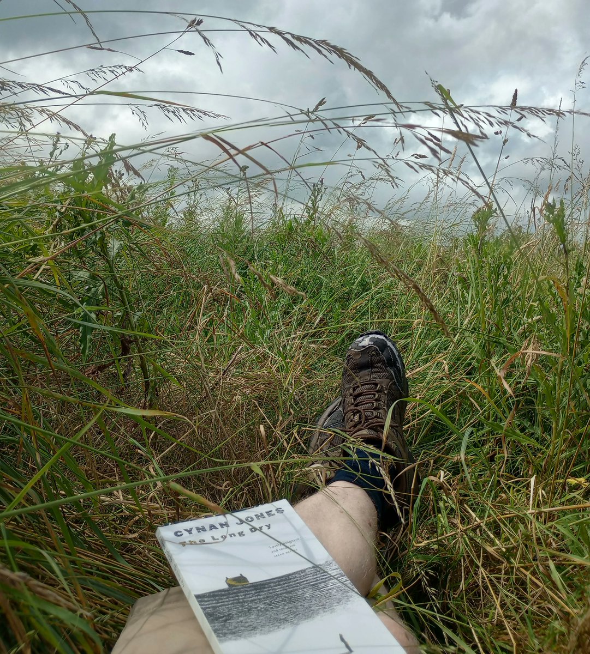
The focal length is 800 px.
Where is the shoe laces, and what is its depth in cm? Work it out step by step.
Location: (366, 406)
Edges: (361, 429), (372, 381)
Apparent size = √((372 − 361)² + (429 − 381)²) = 49 px
Actual size ≈ 6.9 cm
Distance = focal length × actual size / apparent size = 800 × 6.9 / 49 = 112.7 cm
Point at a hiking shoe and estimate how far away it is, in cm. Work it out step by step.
Location: (370, 419)
Edges: (362, 334), (386, 527)
Apparent size = √((386 − 362)² + (527 − 334)²) = 194 px
Actual size ≈ 27.1 cm
Distance = focal length × actual size / apparent size = 800 × 27.1 / 194 = 111.8 cm
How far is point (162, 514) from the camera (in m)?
0.90
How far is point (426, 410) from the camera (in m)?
1.16
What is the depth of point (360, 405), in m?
1.14
